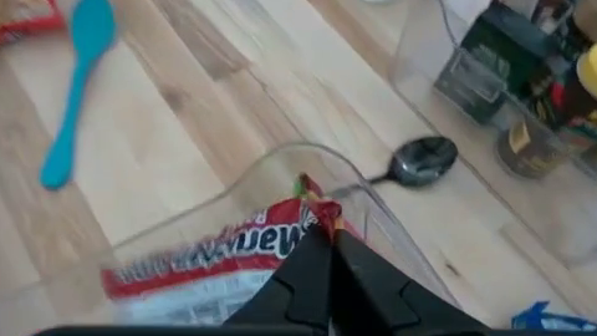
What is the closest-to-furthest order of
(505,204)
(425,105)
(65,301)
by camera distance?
(65,301) → (505,204) → (425,105)

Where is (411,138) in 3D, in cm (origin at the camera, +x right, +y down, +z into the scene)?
(9.5, -2.5, 34.5)

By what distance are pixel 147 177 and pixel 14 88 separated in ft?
0.443

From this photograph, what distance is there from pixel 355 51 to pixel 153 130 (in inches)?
7.76

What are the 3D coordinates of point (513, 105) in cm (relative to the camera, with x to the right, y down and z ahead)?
(17.1, -5.0, 32.5)

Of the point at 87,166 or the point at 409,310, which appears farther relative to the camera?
the point at 87,166

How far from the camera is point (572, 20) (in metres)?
0.302

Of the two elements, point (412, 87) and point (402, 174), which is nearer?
point (402, 174)

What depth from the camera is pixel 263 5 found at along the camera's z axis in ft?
1.302

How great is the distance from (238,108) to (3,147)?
0.579 ft

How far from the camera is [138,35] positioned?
358 mm

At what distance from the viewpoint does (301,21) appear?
39.3 cm

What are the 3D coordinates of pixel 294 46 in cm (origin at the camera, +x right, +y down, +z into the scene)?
(-0.4, -11.2, 37.7)

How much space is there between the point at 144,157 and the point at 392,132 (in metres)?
0.201

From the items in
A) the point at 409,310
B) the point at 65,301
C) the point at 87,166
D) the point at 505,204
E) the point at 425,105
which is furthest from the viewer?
the point at 425,105

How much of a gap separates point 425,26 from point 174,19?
234 millimetres

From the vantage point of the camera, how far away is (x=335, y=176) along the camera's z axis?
1.045 feet

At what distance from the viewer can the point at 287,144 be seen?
12.69 inches

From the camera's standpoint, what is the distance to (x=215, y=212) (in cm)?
29.1

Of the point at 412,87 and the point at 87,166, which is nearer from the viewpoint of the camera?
the point at 87,166

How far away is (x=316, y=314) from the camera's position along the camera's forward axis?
2.41 inches

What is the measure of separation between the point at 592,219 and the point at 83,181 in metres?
0.398

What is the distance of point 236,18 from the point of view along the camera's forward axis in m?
0.384
